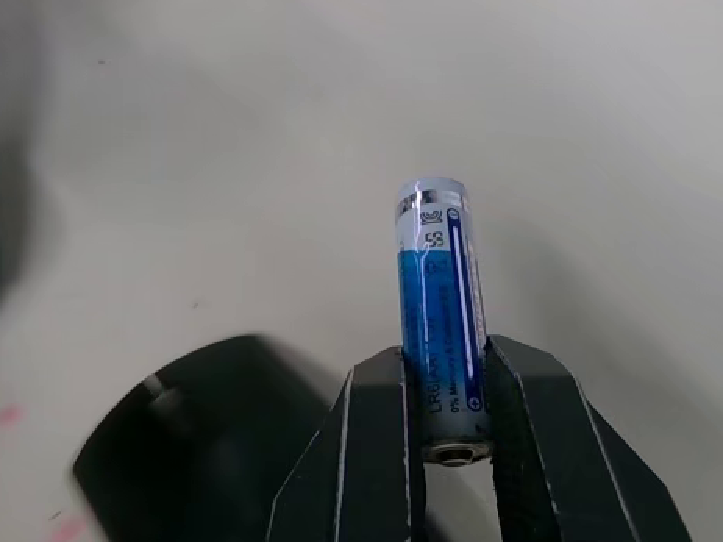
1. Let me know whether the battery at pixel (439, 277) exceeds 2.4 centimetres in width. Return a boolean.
false
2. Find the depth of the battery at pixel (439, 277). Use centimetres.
10.2 centimetres
